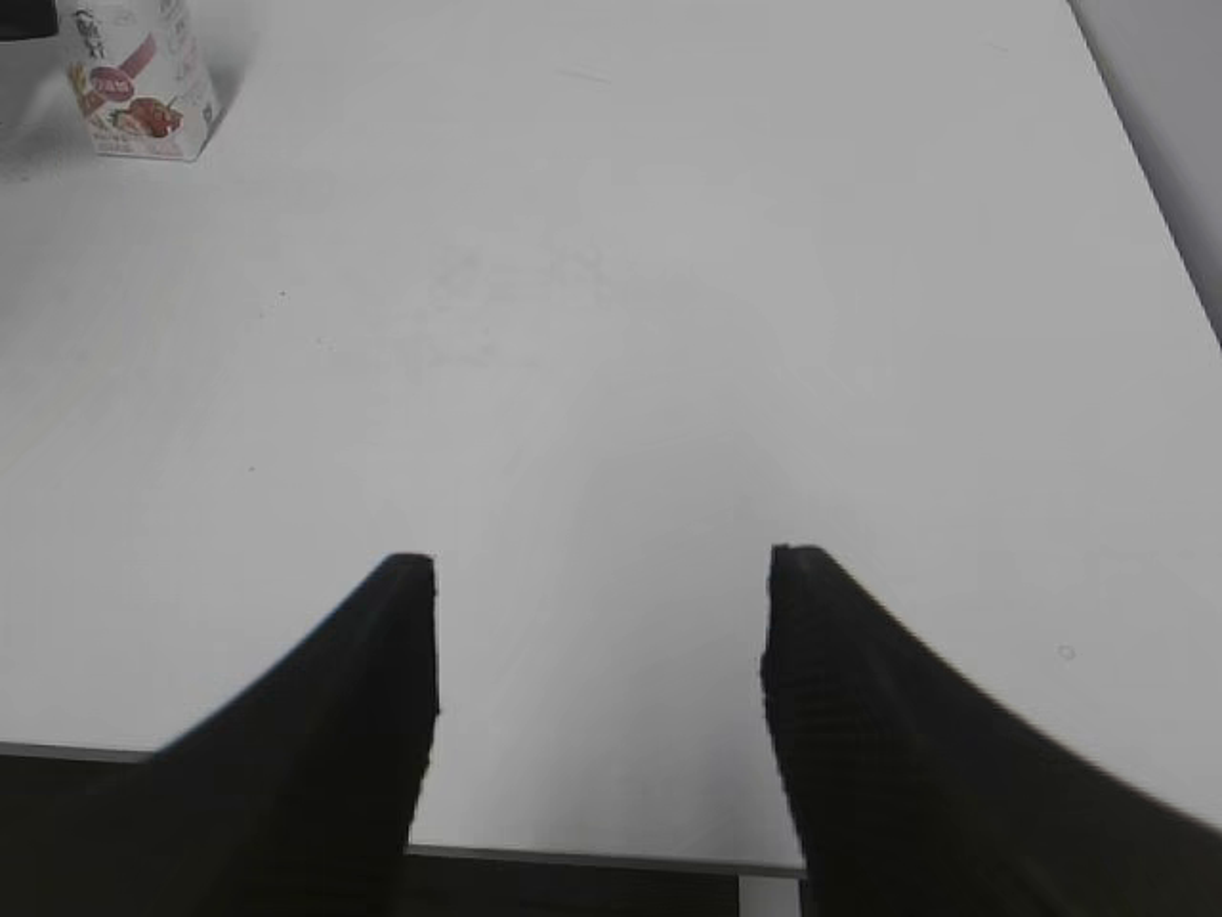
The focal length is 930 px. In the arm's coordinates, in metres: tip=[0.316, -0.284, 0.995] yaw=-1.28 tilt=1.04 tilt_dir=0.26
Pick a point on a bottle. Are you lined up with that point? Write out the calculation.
Bottle: at (140, 86)
Going straight down, the gripper lands at: (565, 903)
Gap right in the picture ≈ -0.205 m
Gap up in the picture ≈ 0.344 m
Picture right, in the arm's axes = (cos(yaw), sin(yaw)) = (cos(-1.28), sin(-1.28)) = (0.287, -0.958)
Picture up, in the arm's axes = (-sin(yaw), cos(yaw)) = (0.958, 0.287)
Move = gap right · picture right + gap up · picture up = -0.205 · (0.287, -0.958) + 0.344 · (0.958, 0.287) = (0.271, 0.295) m
Target = tip + move = (0.316, -0.284) + (0.271, 0.295) = (0.587, 0.011) m
Length of the move = √(0.271² + 0.295²) = 0.401 m
Lined up (within 0.02 m)? 0.401 ≥ 0.02, so no
